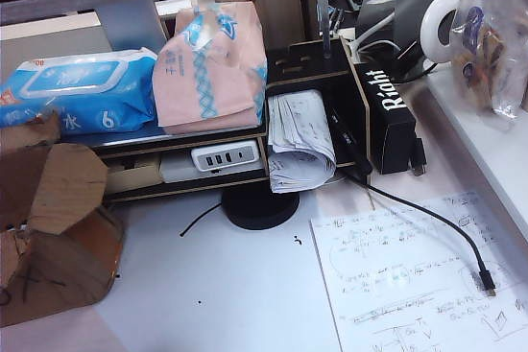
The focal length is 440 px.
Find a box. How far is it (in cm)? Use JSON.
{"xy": [60, 241], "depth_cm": 40.8}
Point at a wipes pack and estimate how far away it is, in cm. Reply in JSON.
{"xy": [99, 92], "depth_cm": 48.2}
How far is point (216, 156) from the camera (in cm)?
51.4
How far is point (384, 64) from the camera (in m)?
0.688
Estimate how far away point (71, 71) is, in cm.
52.3
